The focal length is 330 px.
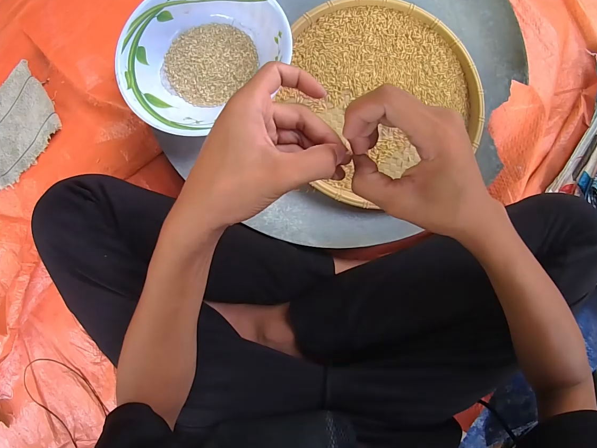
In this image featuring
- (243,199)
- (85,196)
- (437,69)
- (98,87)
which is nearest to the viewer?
(243,199)

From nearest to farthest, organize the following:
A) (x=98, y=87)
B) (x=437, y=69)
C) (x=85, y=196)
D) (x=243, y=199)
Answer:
(x=243, y=199), (x=85, y=196), (x=437, y=69), (x=98, y=87)

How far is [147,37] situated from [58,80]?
0.207 metres

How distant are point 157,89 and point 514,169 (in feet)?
1.644

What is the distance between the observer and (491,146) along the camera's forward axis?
35.6cm

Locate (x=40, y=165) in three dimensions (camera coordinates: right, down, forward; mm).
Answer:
(-403, -103, 392)

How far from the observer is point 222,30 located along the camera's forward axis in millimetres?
361

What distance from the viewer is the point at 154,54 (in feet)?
1.127

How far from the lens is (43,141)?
1.248 feet

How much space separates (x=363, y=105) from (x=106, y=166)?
1.220 feet

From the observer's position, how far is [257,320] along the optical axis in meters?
0.379

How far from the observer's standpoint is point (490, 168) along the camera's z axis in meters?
0.355

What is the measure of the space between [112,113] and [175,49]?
0.435ft

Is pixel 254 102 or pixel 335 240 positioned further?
pixel 335 240

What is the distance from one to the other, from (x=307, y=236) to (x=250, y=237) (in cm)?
6.9

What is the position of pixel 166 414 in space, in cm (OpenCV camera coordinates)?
(-13.1, 19.0, 26.7)

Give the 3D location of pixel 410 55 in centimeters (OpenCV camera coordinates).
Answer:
(14.2, -21.3, 35.4)

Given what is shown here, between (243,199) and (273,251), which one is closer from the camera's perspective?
(243,199)

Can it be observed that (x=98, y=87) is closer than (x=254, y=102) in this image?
No

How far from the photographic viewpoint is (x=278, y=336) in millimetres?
371

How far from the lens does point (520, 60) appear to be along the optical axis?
311 mm

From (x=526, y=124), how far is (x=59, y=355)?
88.1 centimetres

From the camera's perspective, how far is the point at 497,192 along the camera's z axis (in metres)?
0.416
